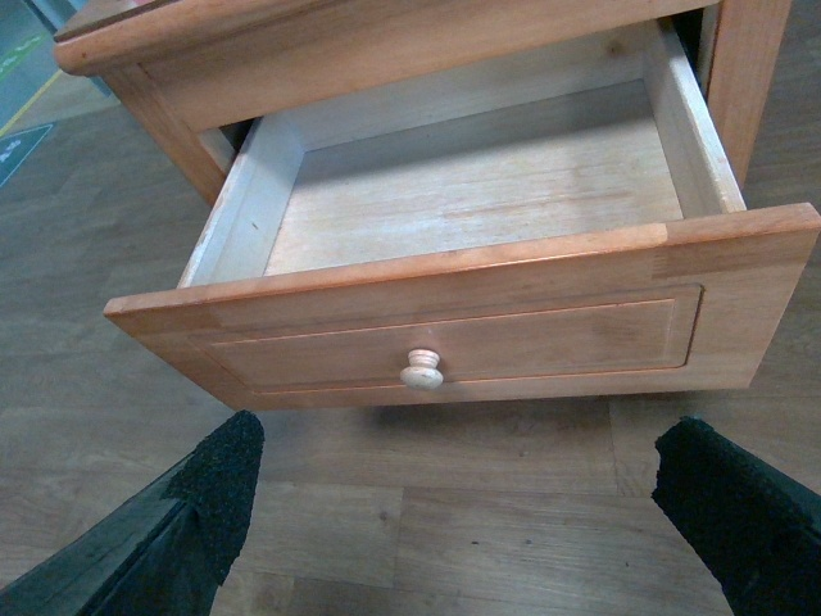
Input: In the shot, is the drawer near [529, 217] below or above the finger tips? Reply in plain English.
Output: In the shot, the drawer near [529, 217] is above the finger tips.
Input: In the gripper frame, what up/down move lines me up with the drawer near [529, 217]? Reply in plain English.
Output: The up/down move of the end effector in its own frame that lines it up with the drawer near [529, 217] is 0.062 m down.
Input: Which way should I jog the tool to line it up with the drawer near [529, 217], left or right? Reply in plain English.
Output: Relative to my fingers, the drawer near [529, 217] is on my right.
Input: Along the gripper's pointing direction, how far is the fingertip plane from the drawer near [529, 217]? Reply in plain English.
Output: Projected onto the approach axis, the distance from the fingertips to the drawer near [529, 217] comes to 0.300 m.
